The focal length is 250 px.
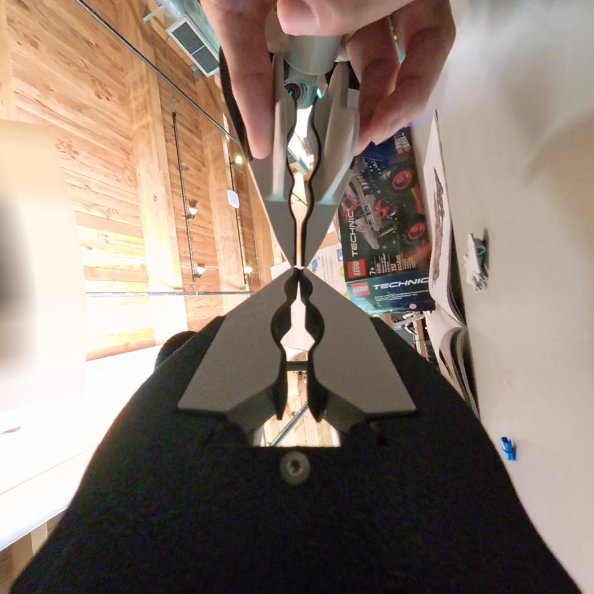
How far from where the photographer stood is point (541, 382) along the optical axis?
0.104 meters

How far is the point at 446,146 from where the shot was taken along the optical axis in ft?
0.655

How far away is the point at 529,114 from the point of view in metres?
0.085

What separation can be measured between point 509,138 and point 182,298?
3.084 m

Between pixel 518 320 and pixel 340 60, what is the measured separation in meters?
0.163

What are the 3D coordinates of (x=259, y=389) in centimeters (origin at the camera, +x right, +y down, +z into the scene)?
(-1.0, 2.6, 6.9)

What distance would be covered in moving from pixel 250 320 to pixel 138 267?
10.692ft

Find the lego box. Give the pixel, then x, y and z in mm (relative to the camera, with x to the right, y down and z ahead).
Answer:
(385,231), at (151, -111, 423)

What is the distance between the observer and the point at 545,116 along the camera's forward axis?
0.254 feet

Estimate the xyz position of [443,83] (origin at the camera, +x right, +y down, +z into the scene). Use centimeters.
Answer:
(10.8, -15.7, 18.4)

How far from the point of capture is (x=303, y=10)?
88mm

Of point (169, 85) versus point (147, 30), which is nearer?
point (147, 30)

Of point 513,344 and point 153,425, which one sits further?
point 513,344

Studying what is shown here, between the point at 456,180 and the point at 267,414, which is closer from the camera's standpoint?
the point at 267,414

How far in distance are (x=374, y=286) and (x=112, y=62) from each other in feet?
14.040

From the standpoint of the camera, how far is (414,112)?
5.00 inches

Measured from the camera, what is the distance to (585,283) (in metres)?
0.071

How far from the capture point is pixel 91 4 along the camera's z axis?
2652mm
